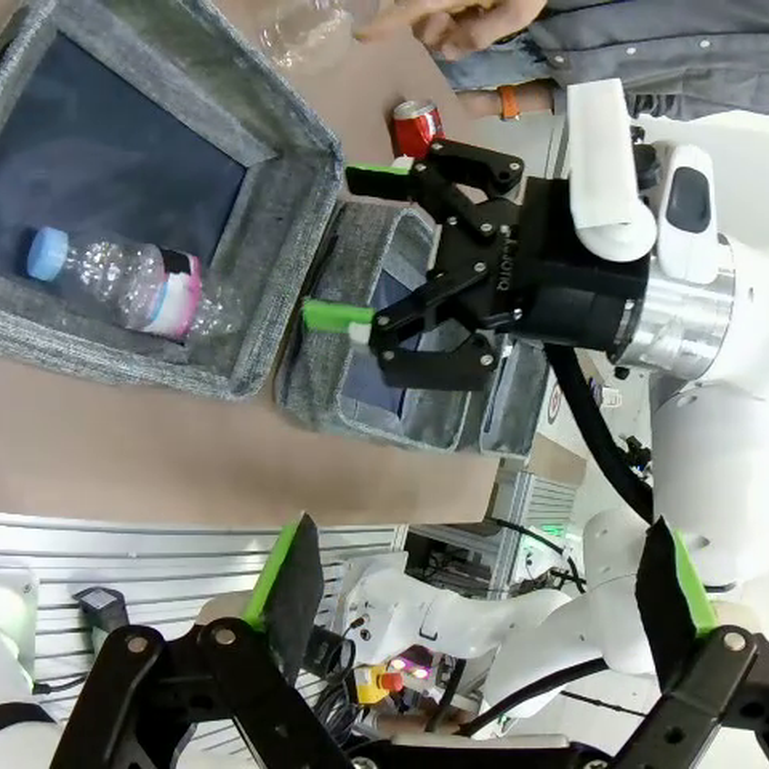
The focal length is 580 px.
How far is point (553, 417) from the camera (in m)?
2.177
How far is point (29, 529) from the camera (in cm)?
44.0
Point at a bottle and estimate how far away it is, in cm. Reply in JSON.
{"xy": [151, 289], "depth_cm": 33.8}
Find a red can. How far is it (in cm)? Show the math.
Location: (418, 124)
Opposite edges: (394, 131), (441, 127)
Size in the image = sqrt((441 - 394)^2 + (131 - 127)^2) = 47 px
Physical size ≈ 5.3 cm
Depth = focal length * physical size / size in the image = 580 * 5.3 / 47 = 65.4 cm
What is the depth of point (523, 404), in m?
1.097
